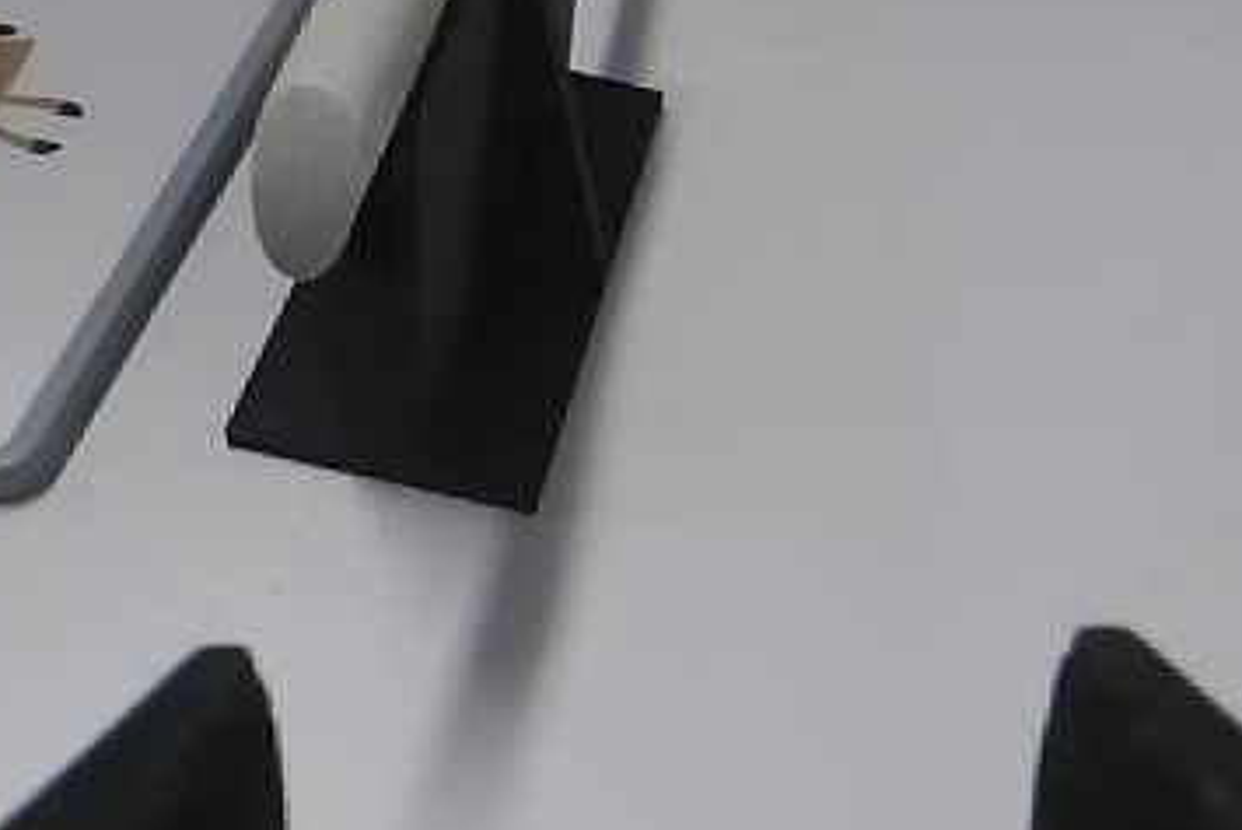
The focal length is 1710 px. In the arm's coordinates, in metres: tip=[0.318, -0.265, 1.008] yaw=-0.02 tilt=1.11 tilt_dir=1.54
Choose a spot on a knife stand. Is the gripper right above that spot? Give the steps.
Knife stand: pixel (456, 222)
Spot straight below the gripper: below the image
Error right in the image ≈ -0.039 m
Error up in the image ≈ 0.220 m
Image right, in the arm's axes = (cos(yaw), sin(yaw)) = (cos(-0.02), sin(-0.02)) = (1.000, -0.020)
Image up, in the arm's axes = (-sin(yaw), cos(yaw)) = (0.020, 1.000)
Move = error right · image right + error up · image up = -0.039 · (1.000, -0.020) + 0.220 · (0.020, 1.000) = (-0.035, 0.221) m
New position = tip + move = (0.318, -0.265) + (-0.035, 0.221) = (0.283, -0.044) m
Distance to move = √((-0.035)² + 0.221²) = 0.224 m
Lined up (within 0.02 m)? 0.224 ≥ 0.02, so no
